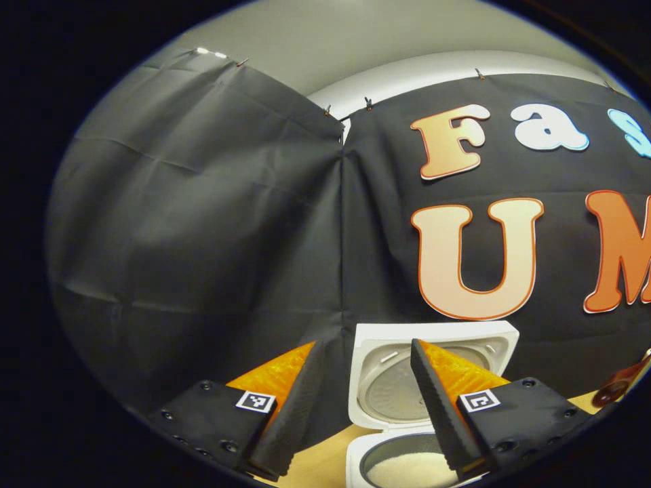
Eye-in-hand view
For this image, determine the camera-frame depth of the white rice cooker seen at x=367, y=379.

around 0.223 metres

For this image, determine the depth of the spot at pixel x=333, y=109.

around 1.083 metres

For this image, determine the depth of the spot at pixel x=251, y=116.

around 0.627 metres

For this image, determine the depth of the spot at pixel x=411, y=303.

around 0.552 metres

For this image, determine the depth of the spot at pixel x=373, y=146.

around 0.794 metres

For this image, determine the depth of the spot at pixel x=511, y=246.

around 0.354 metres

